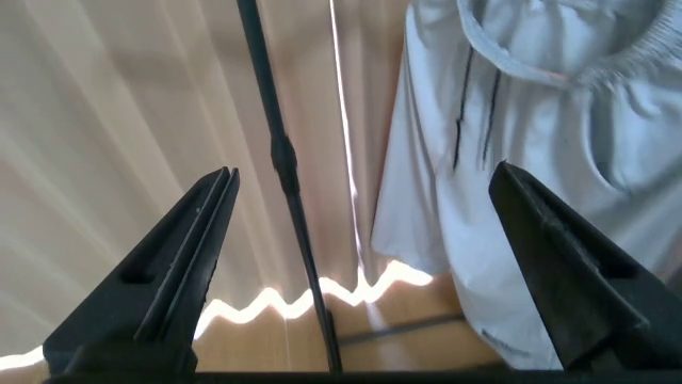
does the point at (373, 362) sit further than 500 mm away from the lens Yes
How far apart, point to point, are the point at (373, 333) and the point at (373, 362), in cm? 8.1 cm
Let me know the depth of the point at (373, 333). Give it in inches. 40.6 in
